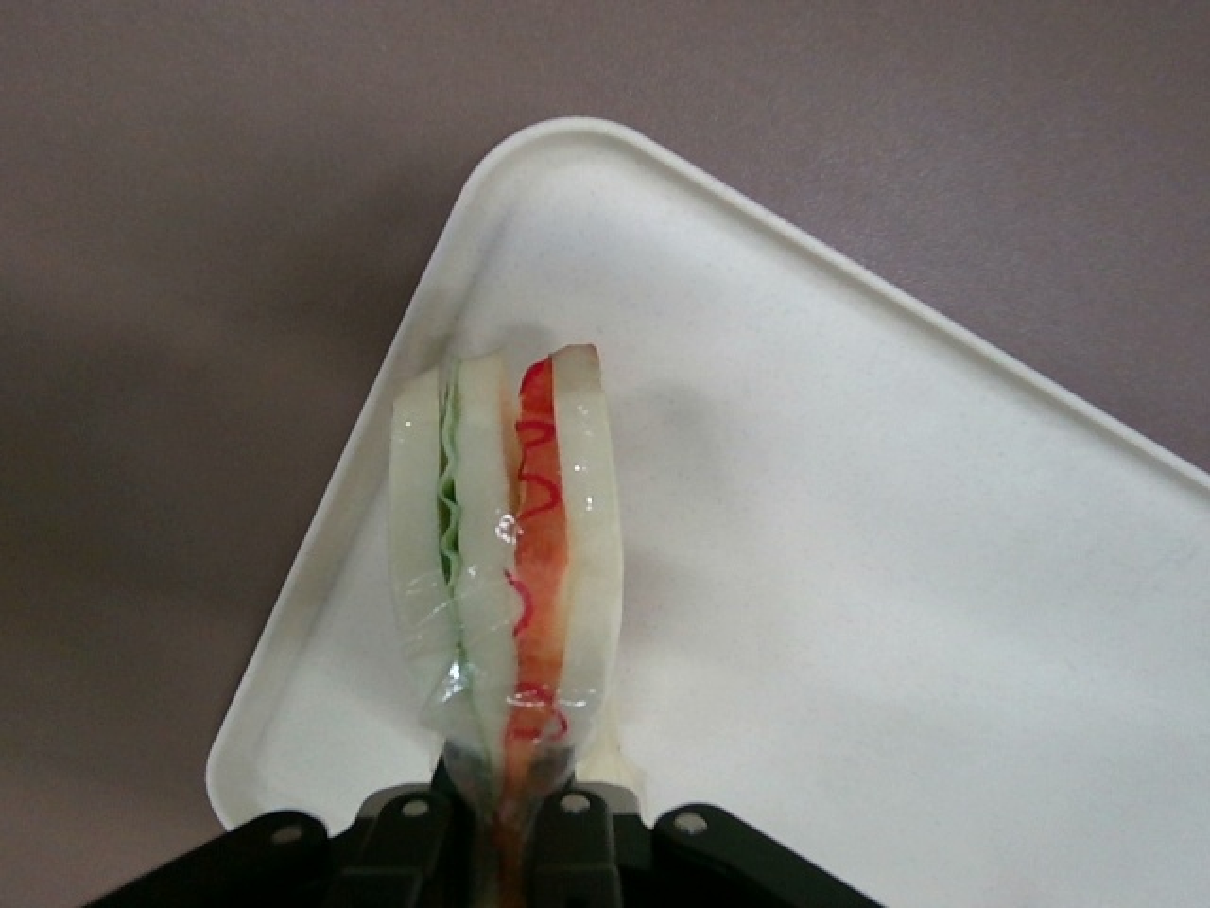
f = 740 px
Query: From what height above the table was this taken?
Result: ~0.211 m
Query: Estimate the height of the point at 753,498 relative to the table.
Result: ~0.000 m
